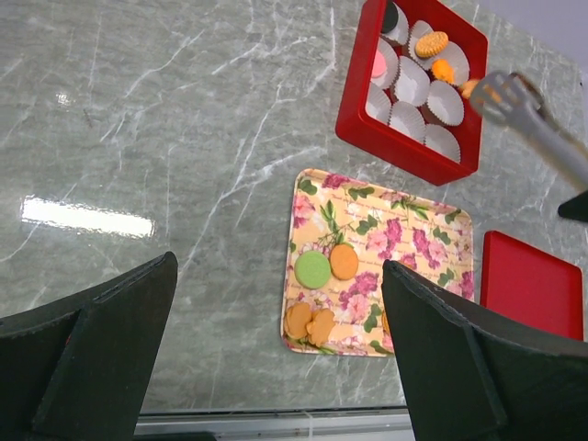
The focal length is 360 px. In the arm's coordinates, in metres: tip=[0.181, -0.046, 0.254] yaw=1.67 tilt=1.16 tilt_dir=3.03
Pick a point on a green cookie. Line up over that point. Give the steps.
Green cookie: at (313, 266)
Where the gripper would land: (182, 288)
Offset right in the picture ≈ 0.144 m
Offset up in the picture ≈ 0.030 m
Picture right, in the arm's axes = (cos(yaw), sin(yaw)) = (cos(1.67), sin(1.67)) = (-0.099, 0.995)
Picture up, in the arm's axes = (-sin(yaw), cos(yaw)) = (-0.995, -0.099)
Move = offset right · picture right + offset up · picture up = 0.144 · (-0.099, 0.995) + 0.030 · (-0.995, -0.099) = (-0.044, 0.140) m
Goal = tip + move = (0.181, -0.046) + (-0.044, 0.140) = (0.137, 0.094) m
Length of the move = √((-0.044)² + 0.140²) = 0.147 m
Lined up before the move (within 0.02 m)? 0.147 ≥ 0.02, so no
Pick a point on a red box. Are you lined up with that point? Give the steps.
Red box: at (364, 132)
Where the gripper would land: (182, 288)
Offset right in the picture ≈ 0.198 m
Offset up in the picture ≈ 0.198 m
Picture right, in the arm's axes = (cos(yaw), sin(yaw)) = (cos(1.67), sin(1.67)) = (-0.099, 0.995)
Picture up, in the arm's axes = (-sin(yaw), cos(yaw)) = (-0.995, -0.099)
Move = offset right · picture right + offset up · picture up = 0.198 · (-0.099, 0.995) + 0.198 · (-0.995, -0.099) = (-0.217, 0.177) m
Goal = tip + move = (0.181, -0.046) + (-0.217, 0.177) = (-0.036, 0.131) m
Length of the move = √((-0.217)² + 0.177²) = 0.280 m
Lined up (within 0.02 m)? 0.280 ≥ 0.02, so no
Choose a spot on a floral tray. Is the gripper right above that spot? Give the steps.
Floral tray: at (389, 224)
Where the gripper would land: (182, 288)
Offset right in the picture ≈ 0.261 m
Offset up in the picture ≈ 0.095 m
Picture right, in the arm's axes = (cos(yaw), sin(yaw)) = (cos(1.67), sin(1.67)) = (-0.099, 0.995)
Picture up, in the arm's axes = (-sin(yaw), cos(yaw)) = (-0.995, -0.099)
Move = offset right · picture right + offset up · picture up = 0.261 · (-0.099, 0.995) + 0.095 · (-0.995, -0.099) = (-0.120, 0.250) m
Goal = tip + move = (0.181, -0.046) + (-0.120, 0.250) = (0.061, 0.204) m
Length of the move = √((-0.120)² + 0.250²) = 0.277 m
Lined up (within 0.02 m)? 0.277 ≥ 0.02, so no
